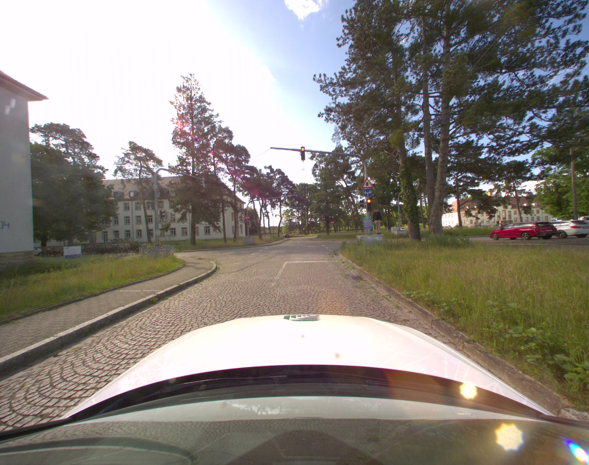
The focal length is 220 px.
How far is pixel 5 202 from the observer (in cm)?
1406

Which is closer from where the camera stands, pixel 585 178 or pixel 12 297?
pixel 12 297

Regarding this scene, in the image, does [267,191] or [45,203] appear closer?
[45,203]

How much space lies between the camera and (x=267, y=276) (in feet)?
25.5

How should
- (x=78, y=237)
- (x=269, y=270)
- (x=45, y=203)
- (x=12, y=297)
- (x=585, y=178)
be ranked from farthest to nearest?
(x=585, y=178), (x=78, y=237), (x=45, y=203), (x=269, y=270), (x=12, y=297)

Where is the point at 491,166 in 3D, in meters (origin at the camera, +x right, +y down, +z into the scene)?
(12.37, -4.07, 14.16)

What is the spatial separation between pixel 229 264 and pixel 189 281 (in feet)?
17.8

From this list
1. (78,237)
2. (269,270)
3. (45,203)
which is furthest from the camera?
(78,237)

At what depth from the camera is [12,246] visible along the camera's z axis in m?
14.3

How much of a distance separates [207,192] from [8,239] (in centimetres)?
1667

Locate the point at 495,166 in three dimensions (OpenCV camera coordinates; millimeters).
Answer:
(12731, -4131, 14220)

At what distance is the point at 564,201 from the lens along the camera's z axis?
252 ft

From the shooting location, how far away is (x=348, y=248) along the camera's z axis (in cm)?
1297

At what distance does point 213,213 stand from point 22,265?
1585cm

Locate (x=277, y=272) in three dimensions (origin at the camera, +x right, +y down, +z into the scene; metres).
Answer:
(-0.83, 1.58, 8.61)

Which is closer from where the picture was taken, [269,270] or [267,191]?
[269,270]

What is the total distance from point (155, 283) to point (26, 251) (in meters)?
15.7

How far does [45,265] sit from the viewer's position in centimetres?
1475

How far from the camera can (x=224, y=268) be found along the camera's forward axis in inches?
445

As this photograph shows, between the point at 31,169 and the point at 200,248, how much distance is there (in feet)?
48.7

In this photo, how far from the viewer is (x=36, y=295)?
17.6ft

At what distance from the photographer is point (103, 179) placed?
29.3 meters

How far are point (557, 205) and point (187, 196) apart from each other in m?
115
